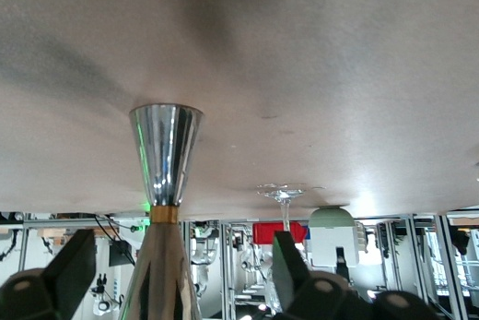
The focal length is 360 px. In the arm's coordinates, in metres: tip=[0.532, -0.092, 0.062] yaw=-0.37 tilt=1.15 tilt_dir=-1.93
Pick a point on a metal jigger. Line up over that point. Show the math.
Metal jigger: pixel (160, 308)
Spot straight below the gripper: (183, 256)
Error right in the image ≈ -0.010 m
Error up in the image ≈ 0.008 m (measured parallel to the ground, though from here the point appears below the landing spot)
Image right, in the arm's axes = (cos(yaw), sin(yaw)) = (cos(-0.37), sin(-0.37)) = (0.932, -0.362)
Image up, in the arm's axes = (-sin(yaw), cos(yaw)) = (0.362, 0.932)
Move = error right × image right + error up × image up = -0.010 × (0.932, -0.362) + 0.008 × (0.362, 0.932) = (-0.006, 0.011) m
New position = tip + move = (0.532, -0.092) + (-0.006, 0.011) = (0.526, -0.081) m
Distance to move = √((-0.006)² + 0.011²) = 0.013 m
Lined up already (within 0.02 m)? 0.013 < 0.02, so yes
